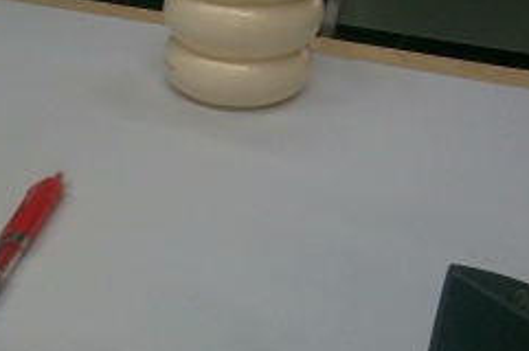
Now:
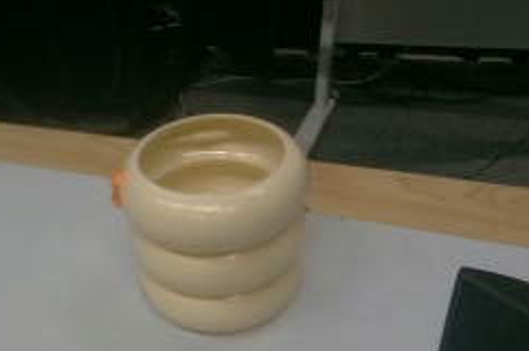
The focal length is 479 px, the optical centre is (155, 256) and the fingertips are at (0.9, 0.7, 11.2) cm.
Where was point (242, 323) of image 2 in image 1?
[253, 100]
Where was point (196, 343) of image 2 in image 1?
[209, 116]
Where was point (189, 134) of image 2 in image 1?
out of view
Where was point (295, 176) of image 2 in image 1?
out of view
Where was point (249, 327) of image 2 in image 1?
[259, 106]
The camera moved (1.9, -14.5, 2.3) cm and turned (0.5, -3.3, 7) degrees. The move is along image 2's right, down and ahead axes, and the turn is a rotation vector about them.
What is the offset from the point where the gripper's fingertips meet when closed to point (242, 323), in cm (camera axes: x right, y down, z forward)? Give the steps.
Same point in image 1: (253, 100)
Lens distortion: small
Without the rotation = (253, 100) rotated by (-0.5, 3.3, -7) degrees = (262, 90)
Parallax in y = 90 - 323 = -233 px
Pixels from centre = 90 - 256 = -166 px
Depth = (focal length * move down - pixels from centre * move ahead) / parallax = (479 * (-14.5) - (-166) * 2.3) / (-233) = (-6945.5 - (-381.8)) / (-233) = -6563.7 / (-233) = 28.2 cm
Right of the camera = (x - centre x) * depth / focal length = (242 - 155) * 28.2 / 479 = 5.1 cm
Down from the camera = (y - centre y) * depth / focal length = (323 - 256) * 28.2 / 479 = 3.9 cm
Offset = (right, down, depth) - fingertips = (5.1, 3.9, 28.2) - (0.9, 0.7, 11.2) = (4.2, 3.2, 17.0) cm
Would the fingertips close on that exact spot? no
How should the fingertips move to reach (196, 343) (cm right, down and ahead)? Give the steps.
Same point in image 1: (209, 116)
Lens distortion: small
Without the rotation = (209, 116) rotated by (-0.5, 3.3, -7) degrees = (220, 112)
Parallax in y = 112 - 343 = -231 px
Pixels from centre = 112 - 256 = -144 px
Depth = (focal length * move down - pixels from centre * move ahead) / parallax = (479 * (-14.5) - (-144) * 2.3) / (-231) = (-6945.5 - (-331.2)) / (-231) = -6614.3 / (-231) = 28.6 cm
Right of the camera = (x - centre x) * depth / focal length = (196 - 155) * 28.6 / 479 = 2.4 cm
Down from the camera = (y - centre y) * depth / focal length = (343 - 256) * 28.6 / 479 = 5.2 cm
Offset = (right, down, depth) - fingertips = (2.4, 5.2, 28.6) - (0.9, 0.7, 11.2) = (1.5, 4.5, 17.4) cm
Would the fingertips close on that exact spot? no
